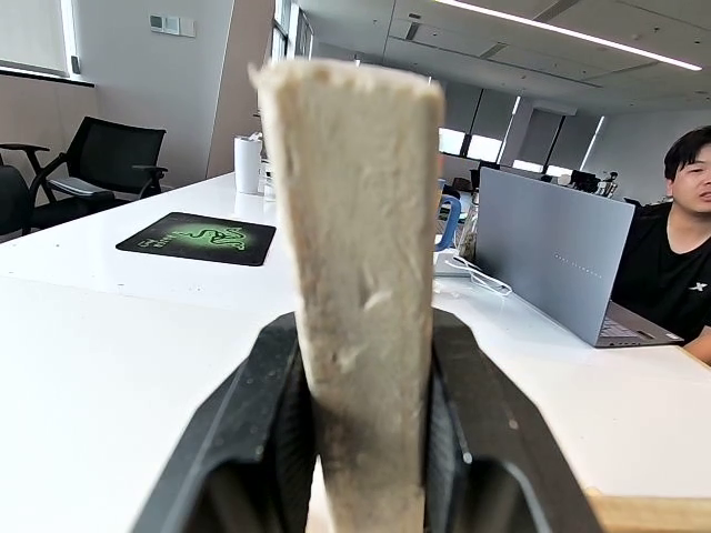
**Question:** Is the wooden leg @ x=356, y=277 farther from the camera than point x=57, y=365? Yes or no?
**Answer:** no

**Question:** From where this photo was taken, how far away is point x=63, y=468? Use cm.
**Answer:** 22.8 cm

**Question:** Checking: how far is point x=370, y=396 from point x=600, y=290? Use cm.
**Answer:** 57.4 cm

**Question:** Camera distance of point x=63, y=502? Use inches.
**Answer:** 8.2 in

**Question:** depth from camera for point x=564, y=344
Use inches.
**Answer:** 21.1 in

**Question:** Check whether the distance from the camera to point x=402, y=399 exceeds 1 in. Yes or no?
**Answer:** yes

